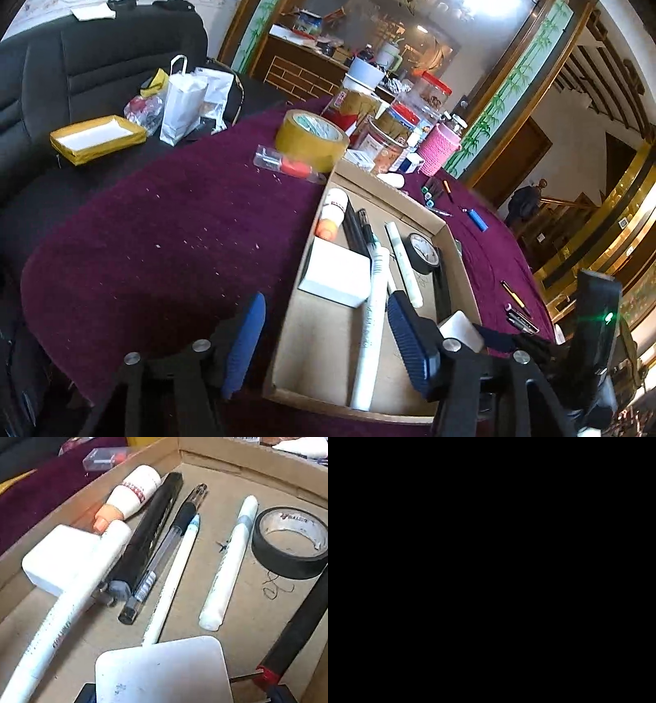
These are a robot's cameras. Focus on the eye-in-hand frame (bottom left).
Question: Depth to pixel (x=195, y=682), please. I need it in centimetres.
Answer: 10.1 centimetres

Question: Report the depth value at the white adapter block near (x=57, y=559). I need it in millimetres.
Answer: 191 millimetres

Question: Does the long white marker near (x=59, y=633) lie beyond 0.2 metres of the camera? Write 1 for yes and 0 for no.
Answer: 0

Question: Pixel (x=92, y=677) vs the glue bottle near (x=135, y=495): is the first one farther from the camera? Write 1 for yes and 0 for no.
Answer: 0

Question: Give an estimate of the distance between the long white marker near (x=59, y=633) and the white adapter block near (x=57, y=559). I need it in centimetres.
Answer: 5.4 centimetres

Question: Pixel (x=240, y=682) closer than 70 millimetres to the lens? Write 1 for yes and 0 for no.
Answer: 0

